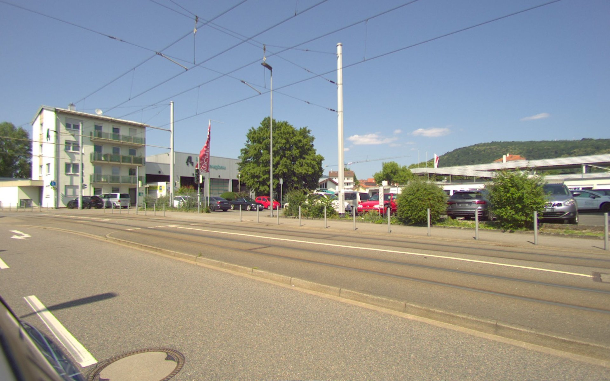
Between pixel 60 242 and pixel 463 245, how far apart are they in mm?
12645

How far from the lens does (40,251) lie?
8915mm

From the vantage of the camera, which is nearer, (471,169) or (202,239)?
(202,239)

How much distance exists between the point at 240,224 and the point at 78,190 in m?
34.7

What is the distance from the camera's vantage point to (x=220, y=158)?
2299 inches

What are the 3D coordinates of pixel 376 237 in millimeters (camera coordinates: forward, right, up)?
(10584, 2534, -1572)

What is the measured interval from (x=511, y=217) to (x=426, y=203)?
294cm

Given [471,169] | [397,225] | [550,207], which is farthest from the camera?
[471,169]

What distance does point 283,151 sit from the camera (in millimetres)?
41531

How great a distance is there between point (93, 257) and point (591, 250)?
1250cm

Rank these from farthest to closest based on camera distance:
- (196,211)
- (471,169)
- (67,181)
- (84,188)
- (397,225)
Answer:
(471,169) > (67,181) > (84,188) > (196,211) > (397,225)

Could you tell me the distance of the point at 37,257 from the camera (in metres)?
8.04

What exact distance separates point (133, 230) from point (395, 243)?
1054cm

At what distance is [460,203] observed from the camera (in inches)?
555

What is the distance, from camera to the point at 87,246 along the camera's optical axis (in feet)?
32.2

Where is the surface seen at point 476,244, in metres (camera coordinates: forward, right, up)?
(9.13, 5.07, -1.54)

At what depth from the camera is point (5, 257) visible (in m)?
8.02

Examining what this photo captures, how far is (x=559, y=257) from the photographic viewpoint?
6.92 m

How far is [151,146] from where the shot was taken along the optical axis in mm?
27260

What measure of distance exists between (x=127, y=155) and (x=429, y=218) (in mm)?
44414

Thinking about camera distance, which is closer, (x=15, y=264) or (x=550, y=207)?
(x=15, y=264)

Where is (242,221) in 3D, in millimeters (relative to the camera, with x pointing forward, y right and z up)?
(18314, -3350, -1779)

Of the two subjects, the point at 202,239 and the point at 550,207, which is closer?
the point at 202,239
